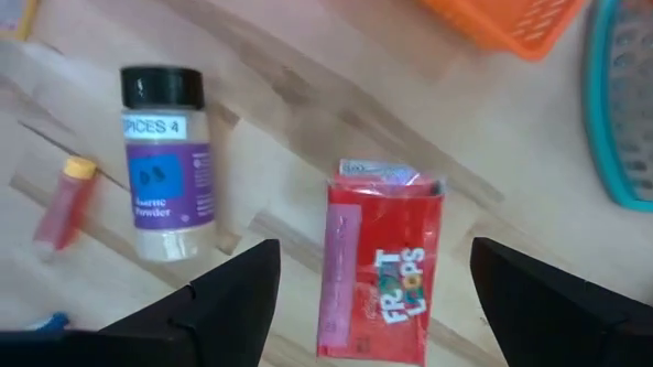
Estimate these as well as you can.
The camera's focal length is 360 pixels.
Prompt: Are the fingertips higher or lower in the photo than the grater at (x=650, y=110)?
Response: In the photo, the fingertips appear lower than the grater at (x=650, y=110).

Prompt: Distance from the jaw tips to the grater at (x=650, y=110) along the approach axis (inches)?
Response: I'd say 4.1 in.

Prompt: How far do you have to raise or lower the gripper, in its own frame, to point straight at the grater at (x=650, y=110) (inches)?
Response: The TCP, moving up or down in gripper coordinates to center on the grater at (x=650, y=110), needs to go 1.2 in up.

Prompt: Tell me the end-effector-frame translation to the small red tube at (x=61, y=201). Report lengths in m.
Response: Using the gripper's own axes, the move from the fingertips to the small red tube at (x=61, y=201) is 0.202 m to the left, 0.029 m down and 0.123 m forward.

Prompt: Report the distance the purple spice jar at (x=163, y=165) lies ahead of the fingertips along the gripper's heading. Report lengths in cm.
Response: 9.5 cm from the fingertips.

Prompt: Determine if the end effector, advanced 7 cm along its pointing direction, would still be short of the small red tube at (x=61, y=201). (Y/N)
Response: Y

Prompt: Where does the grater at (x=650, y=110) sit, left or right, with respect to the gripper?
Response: It's right for the grater at (x=650, y=110).

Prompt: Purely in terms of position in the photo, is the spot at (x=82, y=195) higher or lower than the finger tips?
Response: In the photo, the spot at (x=82, y=195) appears higher than the finger tips.

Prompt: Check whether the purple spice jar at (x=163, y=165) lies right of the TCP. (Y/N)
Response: N

